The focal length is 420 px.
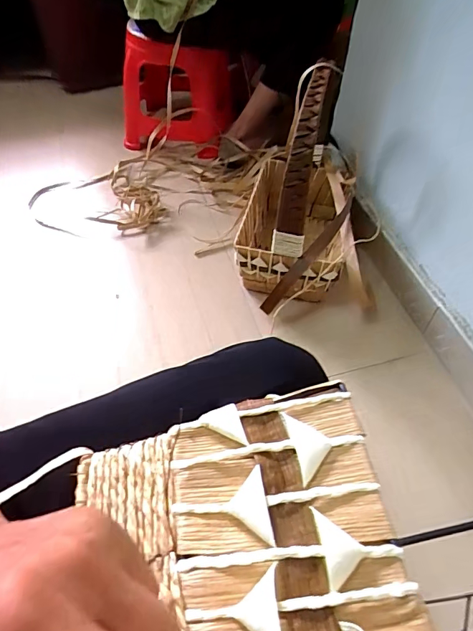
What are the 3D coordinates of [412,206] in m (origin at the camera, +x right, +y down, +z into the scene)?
(0.408, -0.253, 0.979)

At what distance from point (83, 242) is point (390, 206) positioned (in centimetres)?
78.9

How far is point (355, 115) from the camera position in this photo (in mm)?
1207

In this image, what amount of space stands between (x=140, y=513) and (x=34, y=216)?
1124 mm

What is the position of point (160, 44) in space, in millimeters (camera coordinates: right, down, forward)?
(-199, -705, 1100)

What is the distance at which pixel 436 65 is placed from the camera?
1.04 m

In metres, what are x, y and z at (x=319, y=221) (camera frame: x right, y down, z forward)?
(0.229, -0.261, 1.168)

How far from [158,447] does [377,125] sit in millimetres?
1090

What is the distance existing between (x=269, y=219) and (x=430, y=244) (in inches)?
16.54

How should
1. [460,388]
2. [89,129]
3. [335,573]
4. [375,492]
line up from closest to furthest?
[335,573], [375,492], [460,388], [89,129]

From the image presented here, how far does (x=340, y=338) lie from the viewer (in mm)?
932

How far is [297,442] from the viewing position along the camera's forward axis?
0.22m

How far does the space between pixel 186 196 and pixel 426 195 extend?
63.5cm

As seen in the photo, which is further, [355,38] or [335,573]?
[355,38]

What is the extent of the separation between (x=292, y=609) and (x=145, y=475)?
0.295ft

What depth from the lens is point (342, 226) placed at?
90.7cm

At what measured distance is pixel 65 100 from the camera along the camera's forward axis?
1.50 metres

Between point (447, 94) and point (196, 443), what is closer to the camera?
point (196, 443)

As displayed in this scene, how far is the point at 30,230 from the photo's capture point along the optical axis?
1.17m

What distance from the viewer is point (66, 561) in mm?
129

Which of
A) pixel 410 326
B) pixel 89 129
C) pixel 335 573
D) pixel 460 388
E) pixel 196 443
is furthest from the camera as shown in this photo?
pixel 89 129

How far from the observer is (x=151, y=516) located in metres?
0.20

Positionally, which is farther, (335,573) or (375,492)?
(375,492)
